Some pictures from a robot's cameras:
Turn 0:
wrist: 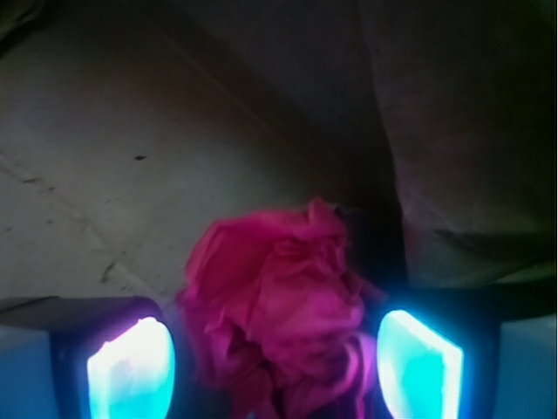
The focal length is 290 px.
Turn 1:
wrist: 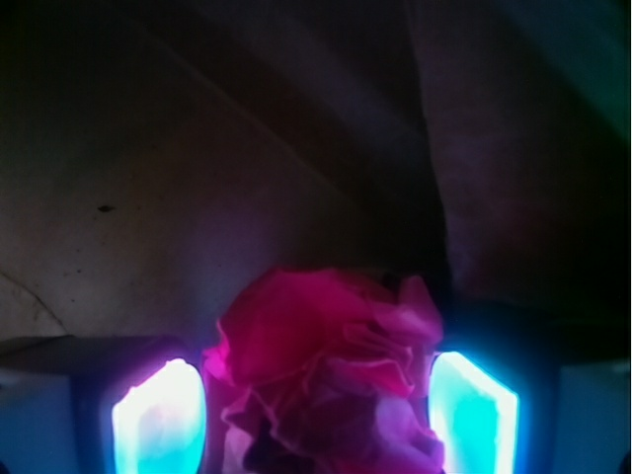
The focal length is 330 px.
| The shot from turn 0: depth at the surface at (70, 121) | 3.2 in |
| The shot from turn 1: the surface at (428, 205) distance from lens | 3.0 in |
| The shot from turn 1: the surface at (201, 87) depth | 2.7 in |
